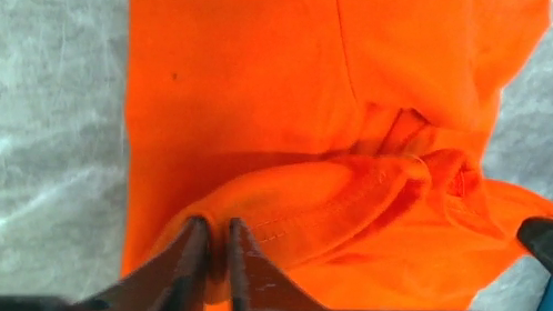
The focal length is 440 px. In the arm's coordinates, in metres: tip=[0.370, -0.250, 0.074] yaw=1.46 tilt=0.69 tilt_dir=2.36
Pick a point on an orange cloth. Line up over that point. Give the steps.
Orange cloth: at (324, 52)
Spot straight below the gripper: (171, 180)
Error right in the picture: about 0.072 m
Error up in the picture: about 0.052 m
Picture right, in the arm's axes = (cos(yaw), sin(yaw)) = (cos(1.46), sin(1.46)) = (0.111, 0.994)
Picture up, in the arm's axes = (-sin(yaw), cos(yaw)) = (-0.994, 0.111)
Move = error right * picture right + error up * picture up = 0.072 * (0.111, 0.994) + 0.052 * (-0.994, 0.111) = (-0.044, 0.077) m
Target = tip + move = (0.370, -0.250) + (-0.044, 0.077) = (0.326, -0.173) m
Length of the move = sqrt((-0.044)^2 + 0.077^2) = 0.089 m
Lined up already (within 0.02 m)? 0.089 >= 0.02, so no
